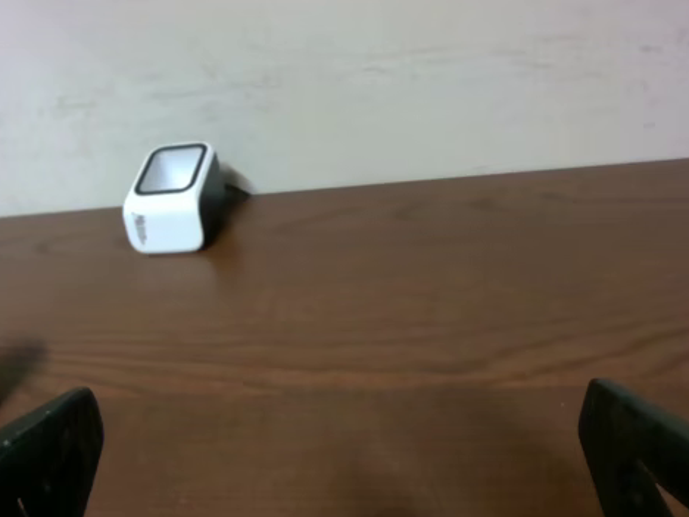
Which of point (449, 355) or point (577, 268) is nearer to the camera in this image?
point (449, 355)

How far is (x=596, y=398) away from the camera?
92mm

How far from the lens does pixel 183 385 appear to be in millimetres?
343

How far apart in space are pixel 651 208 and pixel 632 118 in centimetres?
12.8

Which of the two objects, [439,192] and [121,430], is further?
[439,192]

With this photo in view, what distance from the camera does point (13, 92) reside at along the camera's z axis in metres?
0.581

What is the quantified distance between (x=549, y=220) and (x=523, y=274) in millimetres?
102

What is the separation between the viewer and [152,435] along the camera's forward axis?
30.7 cm

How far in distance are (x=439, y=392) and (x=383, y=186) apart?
33.4cm

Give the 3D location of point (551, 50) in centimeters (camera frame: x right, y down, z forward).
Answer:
(22.0, -22.1, 50.8)

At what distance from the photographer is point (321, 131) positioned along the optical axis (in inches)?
22.63

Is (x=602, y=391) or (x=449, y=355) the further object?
(x=449, y=355)

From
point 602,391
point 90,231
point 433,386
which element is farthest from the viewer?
point 90,231

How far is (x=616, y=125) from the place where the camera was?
54.2 centimetres

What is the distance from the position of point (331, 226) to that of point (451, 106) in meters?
0.195

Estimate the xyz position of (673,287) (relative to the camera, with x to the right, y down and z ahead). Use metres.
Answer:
(0.250, 0.022, 0.366)

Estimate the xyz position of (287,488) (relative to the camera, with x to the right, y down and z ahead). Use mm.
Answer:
(-32, 127, 264)

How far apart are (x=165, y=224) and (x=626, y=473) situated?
0.477 m

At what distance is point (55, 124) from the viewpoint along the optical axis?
0.598 m

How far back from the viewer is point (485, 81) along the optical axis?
0.529 meters

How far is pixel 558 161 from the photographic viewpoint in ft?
1.866

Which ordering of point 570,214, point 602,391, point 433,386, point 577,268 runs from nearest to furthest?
point 602,391, point 433,386, point 577,268, point 570,214

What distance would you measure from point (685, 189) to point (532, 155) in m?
0.156
